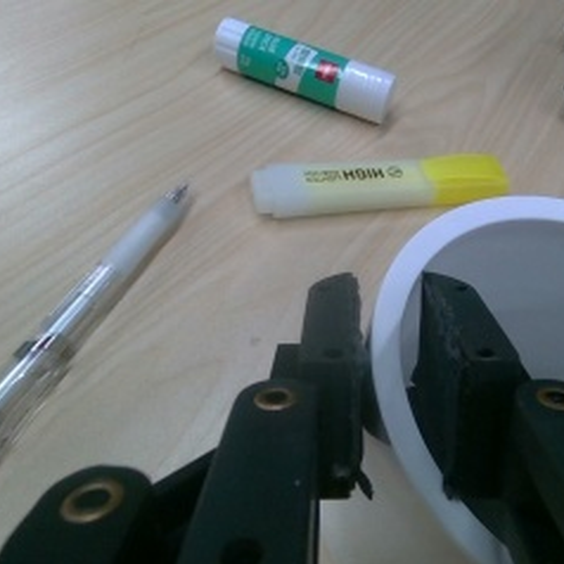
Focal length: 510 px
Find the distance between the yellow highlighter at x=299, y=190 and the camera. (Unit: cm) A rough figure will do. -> It's roughly 22 cm from the lens.
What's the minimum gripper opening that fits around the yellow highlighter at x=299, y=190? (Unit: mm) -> 21 mm, roughly.
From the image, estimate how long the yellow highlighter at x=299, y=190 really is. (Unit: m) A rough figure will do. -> Roughly 0.12 m.
